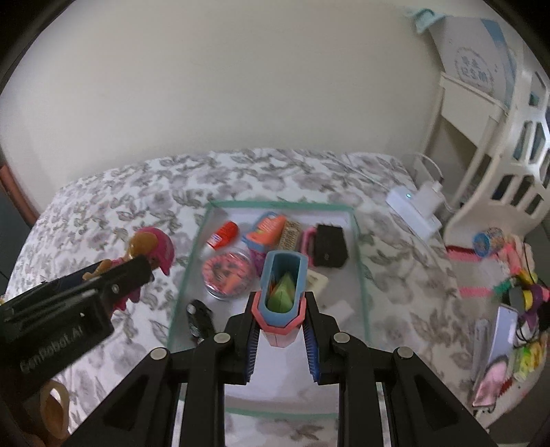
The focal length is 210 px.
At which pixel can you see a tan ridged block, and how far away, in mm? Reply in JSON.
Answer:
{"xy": [290, 236], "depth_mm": 301}

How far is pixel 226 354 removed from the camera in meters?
0.071

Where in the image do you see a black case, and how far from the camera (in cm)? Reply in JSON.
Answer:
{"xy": [331, 246], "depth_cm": 25.5}

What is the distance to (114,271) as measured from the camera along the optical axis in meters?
0.092

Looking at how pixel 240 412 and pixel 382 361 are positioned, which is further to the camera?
pixel 240 412

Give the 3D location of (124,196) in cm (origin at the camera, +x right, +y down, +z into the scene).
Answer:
(-37.8, -11.4, 40.8)

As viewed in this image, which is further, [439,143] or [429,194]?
[439,143]

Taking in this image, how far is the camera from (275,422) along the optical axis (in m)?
0.173

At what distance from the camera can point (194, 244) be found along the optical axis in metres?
0.284

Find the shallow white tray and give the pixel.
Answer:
(359, 241)

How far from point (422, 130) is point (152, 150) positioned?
2.489 feet

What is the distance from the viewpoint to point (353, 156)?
46.2 cm

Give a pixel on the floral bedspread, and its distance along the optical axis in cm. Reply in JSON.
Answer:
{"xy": [103, 213], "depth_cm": 37.7}

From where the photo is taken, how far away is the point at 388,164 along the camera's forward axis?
442mm

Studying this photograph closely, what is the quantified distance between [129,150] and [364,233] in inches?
26.44

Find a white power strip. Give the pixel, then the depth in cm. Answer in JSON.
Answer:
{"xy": [413, 210], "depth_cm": 31.6}

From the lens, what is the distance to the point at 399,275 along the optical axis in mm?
275

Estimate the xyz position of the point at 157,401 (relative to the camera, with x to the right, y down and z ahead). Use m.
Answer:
(-0.037, 0.049, 0.043)

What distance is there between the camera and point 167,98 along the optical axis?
15.12 inches

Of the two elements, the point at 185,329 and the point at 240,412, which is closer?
the point at 240,412

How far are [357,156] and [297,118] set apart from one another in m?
0.171

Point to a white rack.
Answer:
(498,165)

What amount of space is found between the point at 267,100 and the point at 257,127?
0.246 feet
